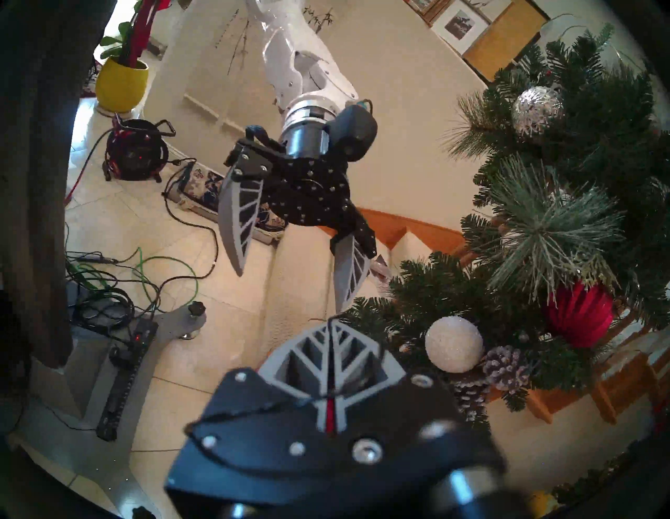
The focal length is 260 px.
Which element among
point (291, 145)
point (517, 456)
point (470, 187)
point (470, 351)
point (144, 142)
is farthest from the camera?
point (470, 187)

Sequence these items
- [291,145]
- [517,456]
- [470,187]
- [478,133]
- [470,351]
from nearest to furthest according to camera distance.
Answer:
[291,145], [470,351], [478,133], [517,456], [470,187]

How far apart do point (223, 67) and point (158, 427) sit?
1605mm

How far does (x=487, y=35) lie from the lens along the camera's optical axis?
117.7 cm

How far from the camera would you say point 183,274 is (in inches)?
43.41

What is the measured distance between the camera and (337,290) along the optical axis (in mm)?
209

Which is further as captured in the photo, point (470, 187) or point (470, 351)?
point (470, 187)

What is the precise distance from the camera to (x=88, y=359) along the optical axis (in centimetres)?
54.2

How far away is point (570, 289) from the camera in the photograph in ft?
0.659

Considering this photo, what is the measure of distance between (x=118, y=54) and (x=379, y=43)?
5.339 ft

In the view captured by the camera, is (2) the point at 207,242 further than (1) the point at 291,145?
Yes

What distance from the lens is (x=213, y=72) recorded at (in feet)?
3.947

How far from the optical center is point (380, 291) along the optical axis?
4.127 feet

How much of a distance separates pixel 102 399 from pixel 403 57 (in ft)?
6.149

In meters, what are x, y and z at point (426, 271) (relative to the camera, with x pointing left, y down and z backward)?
(-0.138, 0.021, -0.360)

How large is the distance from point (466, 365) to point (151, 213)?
1.451 meters

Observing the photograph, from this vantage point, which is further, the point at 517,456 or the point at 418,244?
the point at 418,244

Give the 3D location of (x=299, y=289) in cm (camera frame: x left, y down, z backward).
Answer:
(15.6, 16.6, -127.8)

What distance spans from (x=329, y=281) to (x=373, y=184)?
0.715 meters

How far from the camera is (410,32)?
3.734 feet

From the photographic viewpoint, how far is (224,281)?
4.022 feet

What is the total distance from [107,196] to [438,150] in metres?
1.833

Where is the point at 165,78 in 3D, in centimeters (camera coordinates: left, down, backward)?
(95.0, -102.7, -124.6)
